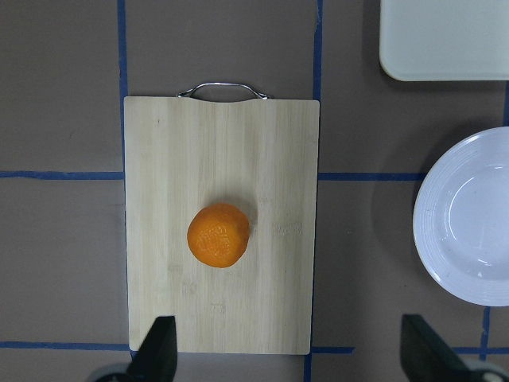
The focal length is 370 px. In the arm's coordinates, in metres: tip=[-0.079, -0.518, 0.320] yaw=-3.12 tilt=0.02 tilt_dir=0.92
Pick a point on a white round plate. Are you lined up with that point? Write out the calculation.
White round plate: at (462, 204)
Spot straight below the gripper: (269, 207)
Error right in the image ≈ 0.246 m
Error up in the image ≈ 0.001 m
Image right, in the arm's axes = (cos(yaw), sin(yaw)) = (cos(-3.12), sin(-3.12)) = (-1.000, -0.022)
Image up, in the arm's axes = (-sin(yaw), cos(yaw)) = (0.022, -1.000)
Move = error right * image right + error up * image up = 0.246 * (-1.000, -0.022) + 0.001 * (0.022, -1.000) = (-0.246, -0.006) m
Goal = tip + move = (-0.079, -0.518) + (-0.246, -0.006) = (-0.325, -0.524) m
Length of the move = sqrt((-0.246)^2 + (-0.006)^2) = 0.246 m
Lined up (within 0.02 m)? 0.246 >= 0.02, so no
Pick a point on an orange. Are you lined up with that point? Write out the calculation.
Orange: at (218, 232)
Spot straight below the gripper: (269, 207)
Error right in the image ≈ -0.057 m
Error up in the image ≈ -0.017 m
Image right, in the arm's axes = (cos(yaw), sin(yaw)) = (cos(-3.12), sin(-3.12)) = (-1.000, -0.022)
Image up, in the arm's axes = (-sin(yaw), cos(yaw)) = (0.022, -1.000)
Move = error right * image right + error up * image up = -0.057 * (-1.000, -0.022) + (-0.017) * (0.022, -1.000) = (0.057, 0.018) m
Goal = tip + move = (-0.079, -0.518) + (0.057, 0.018) = (-0.022, -0.500) m
Length of the move = sqrt(0.057^2 + 0.018^2) = 0.060 m
Lined up (within 0.02 m)? 0.060 >= 0.02, so no
